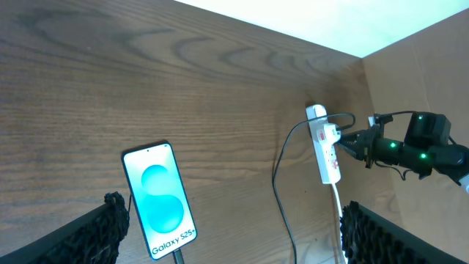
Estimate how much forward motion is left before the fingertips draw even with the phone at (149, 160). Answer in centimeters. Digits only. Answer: 22.6
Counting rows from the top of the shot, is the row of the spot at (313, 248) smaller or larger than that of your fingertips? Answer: larger
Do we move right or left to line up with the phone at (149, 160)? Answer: left
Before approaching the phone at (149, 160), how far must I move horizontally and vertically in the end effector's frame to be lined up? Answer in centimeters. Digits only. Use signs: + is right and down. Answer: [-12.9, 12.1]
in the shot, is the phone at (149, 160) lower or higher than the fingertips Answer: higher
